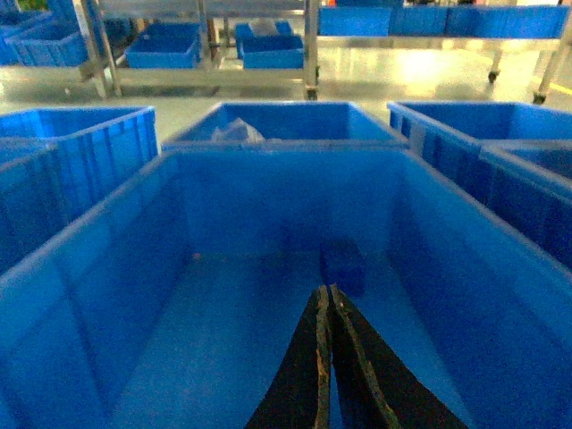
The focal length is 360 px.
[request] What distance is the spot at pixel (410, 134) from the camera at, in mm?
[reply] 767 mm.
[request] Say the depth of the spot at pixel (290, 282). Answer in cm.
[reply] 47.0 cm.
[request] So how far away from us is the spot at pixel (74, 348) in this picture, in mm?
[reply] 244 mm.
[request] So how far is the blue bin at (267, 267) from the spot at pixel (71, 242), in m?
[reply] 0.283 m.
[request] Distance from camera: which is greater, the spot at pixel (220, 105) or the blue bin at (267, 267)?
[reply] The spot at pixel (220, 105).
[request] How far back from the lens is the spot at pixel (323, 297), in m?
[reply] 0.093 m.
